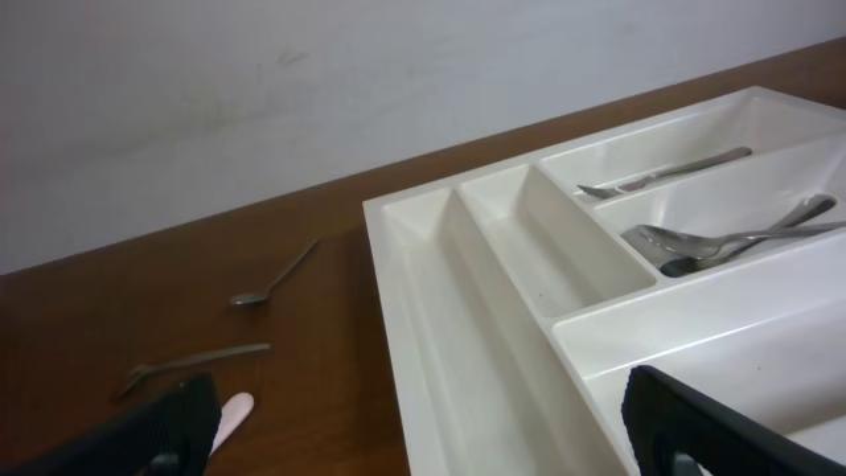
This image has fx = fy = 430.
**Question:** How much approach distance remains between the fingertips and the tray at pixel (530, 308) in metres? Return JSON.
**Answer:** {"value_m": 0.148}

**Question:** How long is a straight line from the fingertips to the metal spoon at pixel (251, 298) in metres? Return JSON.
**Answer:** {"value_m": 0.362}

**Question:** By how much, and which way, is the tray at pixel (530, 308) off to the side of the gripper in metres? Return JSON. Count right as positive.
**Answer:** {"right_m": 0.065}

